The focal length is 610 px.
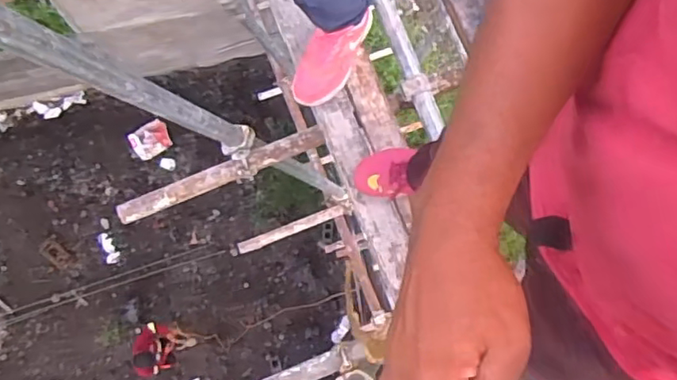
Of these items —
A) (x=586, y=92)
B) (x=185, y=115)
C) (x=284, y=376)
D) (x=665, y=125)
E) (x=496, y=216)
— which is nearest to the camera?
(x=665, y=125)

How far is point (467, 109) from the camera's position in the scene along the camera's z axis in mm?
356

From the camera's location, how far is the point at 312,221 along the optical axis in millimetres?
2928

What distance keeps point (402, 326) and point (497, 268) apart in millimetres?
62

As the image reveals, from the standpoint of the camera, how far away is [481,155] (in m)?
0.34

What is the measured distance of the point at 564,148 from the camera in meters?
0.43

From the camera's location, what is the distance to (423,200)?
36.1cm

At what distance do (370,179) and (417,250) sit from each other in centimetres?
103.7

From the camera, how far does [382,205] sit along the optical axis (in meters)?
1.43

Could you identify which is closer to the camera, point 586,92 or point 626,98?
point 626,98

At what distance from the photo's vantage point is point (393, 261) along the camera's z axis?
1.40m

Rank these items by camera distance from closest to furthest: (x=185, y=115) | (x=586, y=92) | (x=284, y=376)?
(x=586, y=92)
(x=185, y=115)
(x=284, y=376)

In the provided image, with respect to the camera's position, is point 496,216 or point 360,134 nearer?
point 496,216

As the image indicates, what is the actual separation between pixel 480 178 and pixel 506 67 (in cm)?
6.5

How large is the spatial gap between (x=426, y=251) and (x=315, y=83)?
1.12m

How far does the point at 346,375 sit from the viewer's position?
143.1cm

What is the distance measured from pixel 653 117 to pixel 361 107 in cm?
120.5

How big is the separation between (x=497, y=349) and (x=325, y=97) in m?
1.17

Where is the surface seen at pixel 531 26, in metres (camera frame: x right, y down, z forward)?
(0.108, -0.091, 0.340)

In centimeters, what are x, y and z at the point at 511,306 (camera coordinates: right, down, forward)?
(9.2, 6.2, 32.3)

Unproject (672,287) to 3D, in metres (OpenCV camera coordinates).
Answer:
(0.178, 0.052, 0.324)

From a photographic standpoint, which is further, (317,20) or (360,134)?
(360,134)

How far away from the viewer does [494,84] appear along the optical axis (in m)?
0.35
